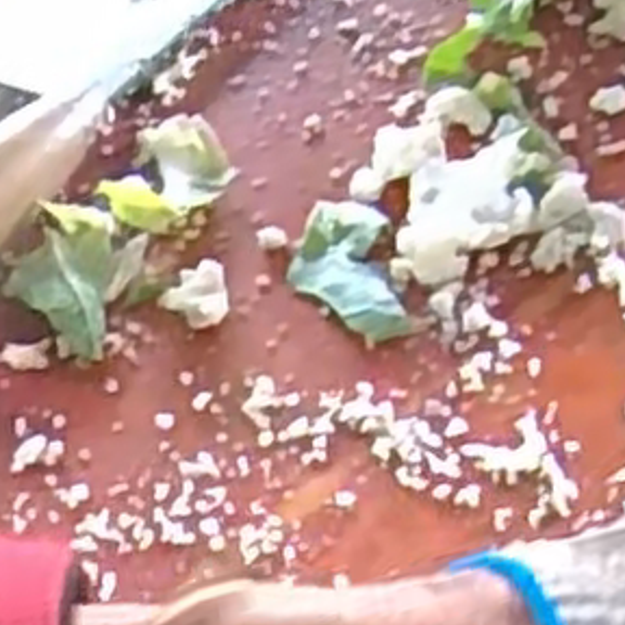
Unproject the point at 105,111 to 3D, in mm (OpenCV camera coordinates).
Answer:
(-67, -65, 465)

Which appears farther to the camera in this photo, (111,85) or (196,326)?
(111,85)

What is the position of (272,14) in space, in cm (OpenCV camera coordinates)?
(-1.4, -10.6, 51.0)

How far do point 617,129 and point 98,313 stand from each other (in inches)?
6.86

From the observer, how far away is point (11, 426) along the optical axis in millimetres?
389

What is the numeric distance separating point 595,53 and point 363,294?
0.13m

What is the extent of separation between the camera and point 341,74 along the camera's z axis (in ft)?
1.58

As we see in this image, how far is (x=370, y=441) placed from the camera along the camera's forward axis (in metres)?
0.39

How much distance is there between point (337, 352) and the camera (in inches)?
16.02

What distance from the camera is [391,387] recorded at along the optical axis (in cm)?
39.6

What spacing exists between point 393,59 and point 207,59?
6.4cm

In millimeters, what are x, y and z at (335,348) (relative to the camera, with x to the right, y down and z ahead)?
(6, 10, 408)

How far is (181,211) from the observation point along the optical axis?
0.44 m

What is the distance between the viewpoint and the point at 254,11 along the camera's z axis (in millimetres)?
510

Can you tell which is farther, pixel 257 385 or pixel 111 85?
pixel 111 85

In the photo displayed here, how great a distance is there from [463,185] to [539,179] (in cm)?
2.3

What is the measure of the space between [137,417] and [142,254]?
5.8 cm

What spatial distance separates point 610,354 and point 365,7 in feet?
0.56

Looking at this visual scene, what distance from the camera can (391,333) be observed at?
0.41 m

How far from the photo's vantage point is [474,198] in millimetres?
430
